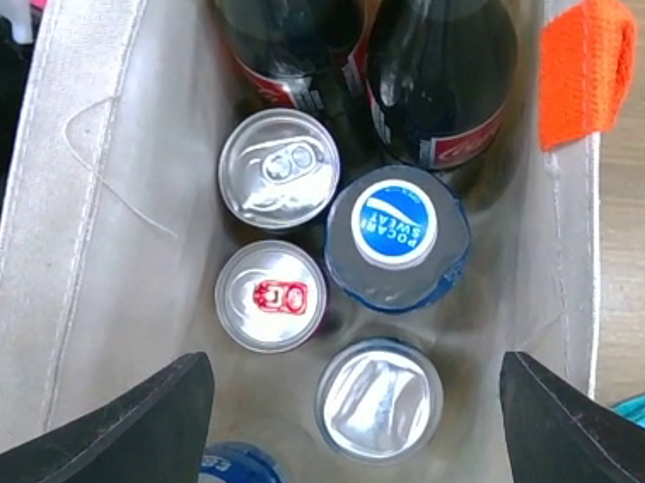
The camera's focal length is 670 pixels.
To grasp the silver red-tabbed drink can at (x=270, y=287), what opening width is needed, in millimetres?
~51mm

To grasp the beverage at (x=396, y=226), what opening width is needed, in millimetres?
~60mm

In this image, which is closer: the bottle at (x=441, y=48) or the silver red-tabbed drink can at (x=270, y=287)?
The bottle

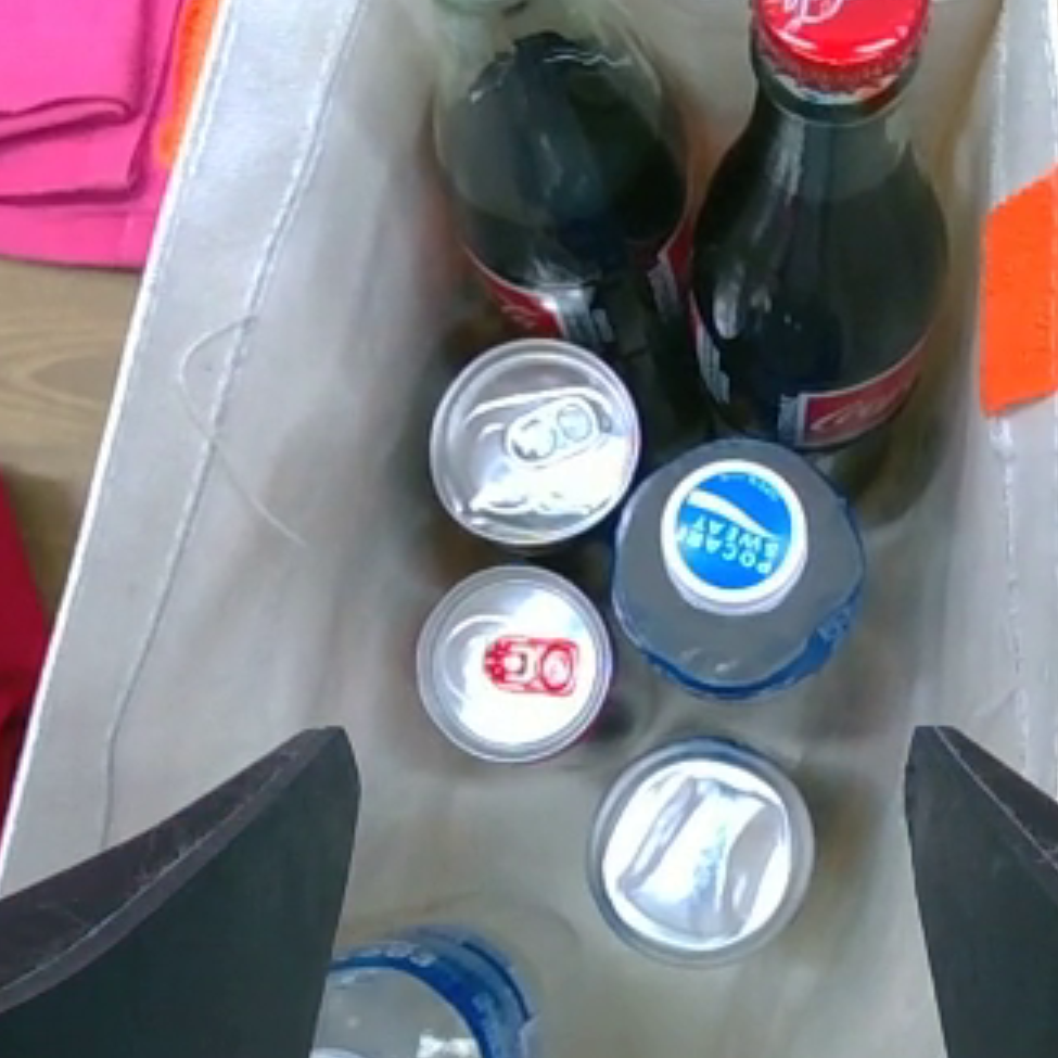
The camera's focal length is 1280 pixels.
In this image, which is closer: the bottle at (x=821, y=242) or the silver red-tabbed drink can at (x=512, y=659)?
The bottle

